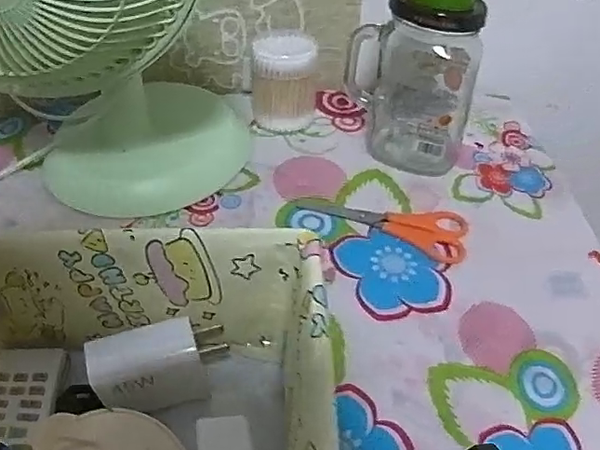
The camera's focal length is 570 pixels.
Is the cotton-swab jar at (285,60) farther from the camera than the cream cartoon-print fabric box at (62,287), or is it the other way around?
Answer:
the cotton-swab jar
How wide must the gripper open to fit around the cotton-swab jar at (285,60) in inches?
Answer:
2.1 inches
